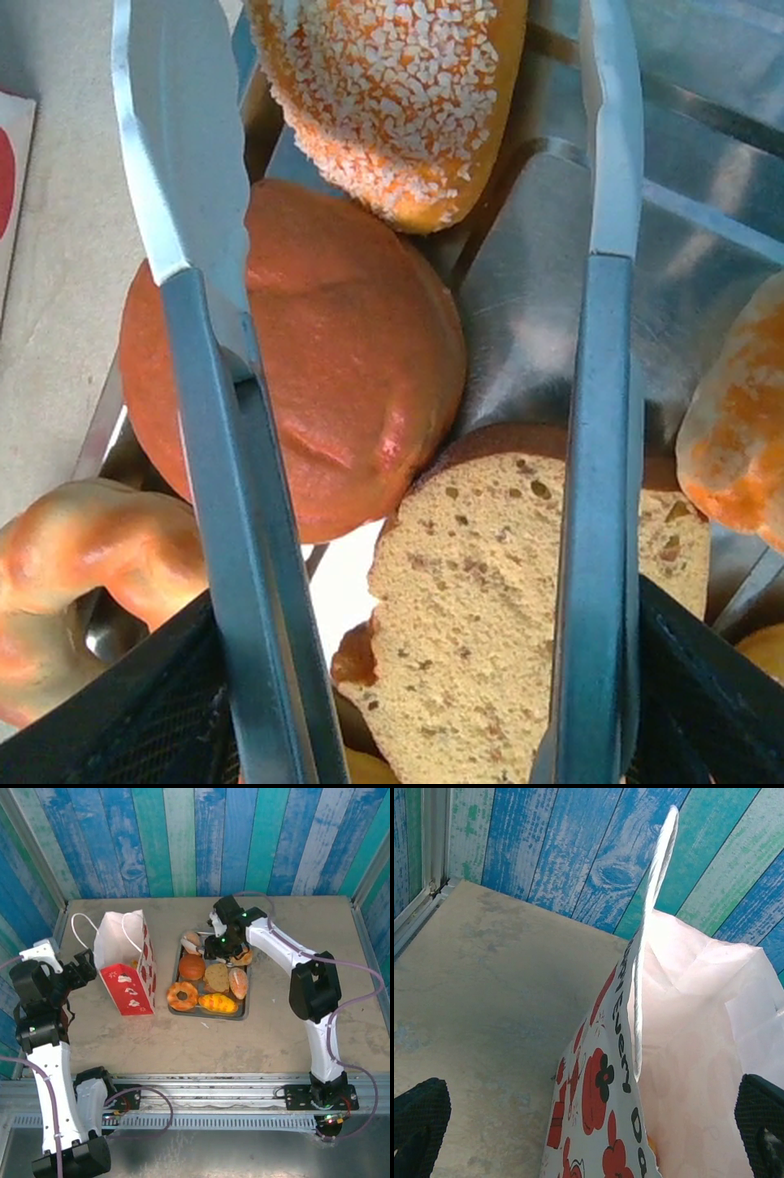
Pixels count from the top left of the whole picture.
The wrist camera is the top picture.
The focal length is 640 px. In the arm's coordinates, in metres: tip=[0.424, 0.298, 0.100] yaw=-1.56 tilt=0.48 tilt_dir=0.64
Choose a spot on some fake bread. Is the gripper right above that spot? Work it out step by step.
Fake bread: pixel (309, 361)
Where the gripper would land: (509, 498)
Gap right in the image ~ -0.042 m
Gap up in the image ~ 0.034 m
Image right, in the arm's axes = (cos(yaw), sin(yaw)) = (cos(-1.56), sin(-1.56)) = (0.011, -1.000)
Image up, in the arm's axes = (-sin(yaw), cos(yaw)) = (1.000, 0.011)
Move = gap right * image right + gap up * image up = -0.042 * (0.011, -1.000) + 0.034 * (1.000, 0.011) = (0.034, 0.042) m
Goal = tip + move = (0.424, 0.298) + (0.034, 0.042) = (0.458, 0.340) m
Distance to move = sqrt(0.034**2 + 0.042**2) = 0.054 m
Lined up (within 0.02 m)? 0.054 >= 0.02, so no
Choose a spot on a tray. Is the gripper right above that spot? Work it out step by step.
Tray: pixel (748, 98)
Where the gripper would land: (509, 498)
Gap right in the image ~ 0.053 m
Gap up in the image ~ 0.094 m
Image right, in the arm's axes = (cos(yaw), sin(yaw)) = (cos(-1.56), sin(-1.56)) = (0.011, -1.000)
Image up, in the arm's axes = (-sin(yaw), cos(yaw)) = (1.000, 0.011)
Move = gap right * image right + gap up * image up = 0.053 * (0.011, -1.000) + 0.094 * (1.000, 0.011) = (0.095, -0.052) m
Goal = tip + move = (0.424, 0.298) + (0.095, -0.052) = (0.519, 0.246) m
Distance to move = sqrt(0.095**2 + (-0.052)**2) = 0.108 m
Lined up (within 0.02 m)? 0.108 >= 0.02, so no
